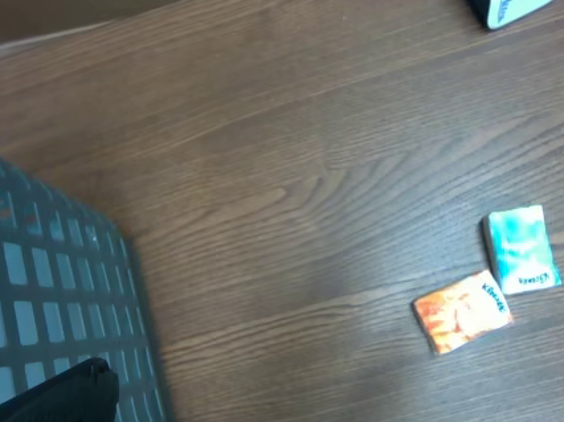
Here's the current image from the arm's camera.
Right or left: which way to slide the gripper toward the teal packet located at [526, 271]?
Right.
Robot, how far forward along the tool axis is the teal packet located at [526, 271] from your fingertips, in inches?
9.9 in.
